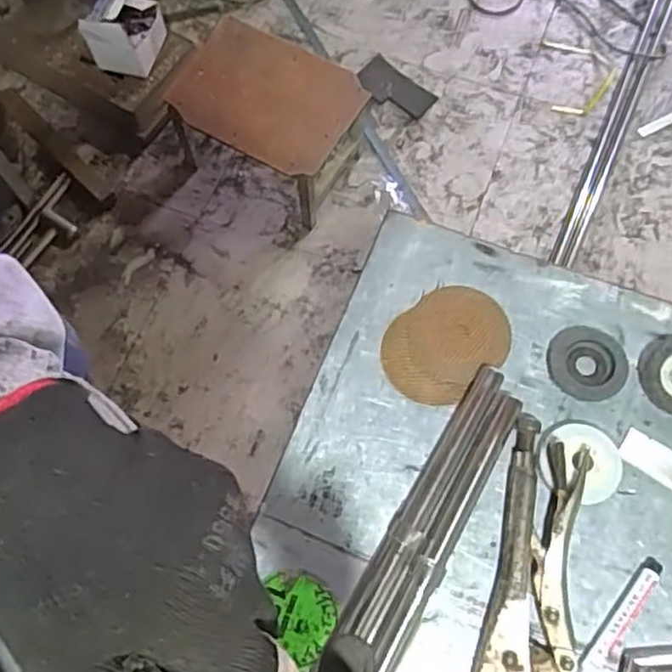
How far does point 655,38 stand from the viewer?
178.6cm

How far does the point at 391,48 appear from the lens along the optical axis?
71.18 inches

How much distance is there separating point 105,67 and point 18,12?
353 millimetres

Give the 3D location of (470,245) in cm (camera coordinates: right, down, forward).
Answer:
(11.8, -8.0, 59.1)

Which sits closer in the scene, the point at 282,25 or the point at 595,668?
the point at 595,668

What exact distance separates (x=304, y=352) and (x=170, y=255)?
1.309 ft

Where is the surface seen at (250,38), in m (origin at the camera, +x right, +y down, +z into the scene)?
(-0.189, -0.655, 1.445)

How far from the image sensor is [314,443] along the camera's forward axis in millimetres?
533

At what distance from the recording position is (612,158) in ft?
5.439

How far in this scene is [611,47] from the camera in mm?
1780

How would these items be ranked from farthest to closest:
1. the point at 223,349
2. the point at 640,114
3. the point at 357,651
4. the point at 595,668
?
the point at 640,114, the point at 223,349, the point at 595,668, the point at 357,651

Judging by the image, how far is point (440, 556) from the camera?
487 mm

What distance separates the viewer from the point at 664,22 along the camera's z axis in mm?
1805

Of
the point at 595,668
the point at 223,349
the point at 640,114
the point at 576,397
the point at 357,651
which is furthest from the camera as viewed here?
the point at 640,114

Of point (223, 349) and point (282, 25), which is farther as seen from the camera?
point (282, 25)

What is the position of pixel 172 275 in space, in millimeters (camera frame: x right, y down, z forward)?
(-385, -142, 1555)

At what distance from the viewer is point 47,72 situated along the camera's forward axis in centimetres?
172.9

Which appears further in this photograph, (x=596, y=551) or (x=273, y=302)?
(x=273, y=302)

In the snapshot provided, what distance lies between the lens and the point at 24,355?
0.296 m

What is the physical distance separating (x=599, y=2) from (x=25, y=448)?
206.7 centimetres

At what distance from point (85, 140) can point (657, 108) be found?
146.8cm

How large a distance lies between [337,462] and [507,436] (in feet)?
0.436

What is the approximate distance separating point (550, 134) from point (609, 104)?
0.528ft
